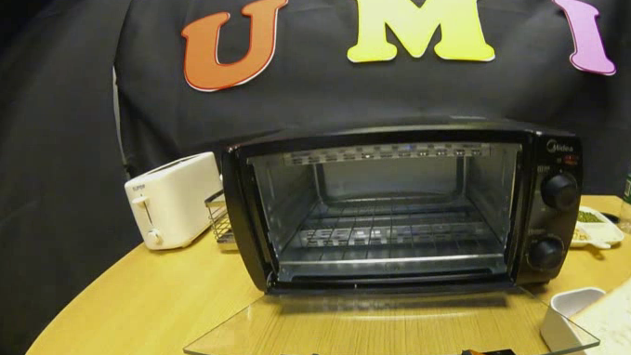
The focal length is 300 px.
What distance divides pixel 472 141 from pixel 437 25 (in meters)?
0.536

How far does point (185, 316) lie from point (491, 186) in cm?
42.2

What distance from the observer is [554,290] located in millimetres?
233

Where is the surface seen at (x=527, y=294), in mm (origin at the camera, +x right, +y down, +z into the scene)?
(233, 140, 242)

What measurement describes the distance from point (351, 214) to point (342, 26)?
1.682ft

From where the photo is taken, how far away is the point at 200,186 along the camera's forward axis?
585 mm

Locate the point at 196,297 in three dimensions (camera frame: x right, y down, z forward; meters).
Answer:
(-0.179, 0.176, 0.365)

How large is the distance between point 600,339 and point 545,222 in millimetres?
136

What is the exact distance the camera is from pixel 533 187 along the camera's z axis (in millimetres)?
208

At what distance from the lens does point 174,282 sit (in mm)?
417

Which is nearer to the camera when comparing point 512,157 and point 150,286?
point 512,157

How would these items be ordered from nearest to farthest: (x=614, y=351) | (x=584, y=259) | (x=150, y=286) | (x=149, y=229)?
(x=614, y=351) → (x=584, y=259) → (x=150, y=286) → (x=149, y=229)

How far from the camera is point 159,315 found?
1.086 feet

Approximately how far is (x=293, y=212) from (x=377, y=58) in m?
0.456

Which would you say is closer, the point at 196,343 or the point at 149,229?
the point at 196,343

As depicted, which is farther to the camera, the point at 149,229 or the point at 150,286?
the point at 149,229

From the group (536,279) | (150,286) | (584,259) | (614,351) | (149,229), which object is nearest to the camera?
(614,351)

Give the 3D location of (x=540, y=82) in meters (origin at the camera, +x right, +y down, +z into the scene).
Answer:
(0.496, -0.300, 0.528)

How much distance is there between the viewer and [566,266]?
268mm

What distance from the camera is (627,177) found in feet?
0.976

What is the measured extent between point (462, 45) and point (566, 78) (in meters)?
0.280

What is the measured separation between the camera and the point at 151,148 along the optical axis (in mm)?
787

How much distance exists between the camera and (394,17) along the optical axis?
1.955 feet
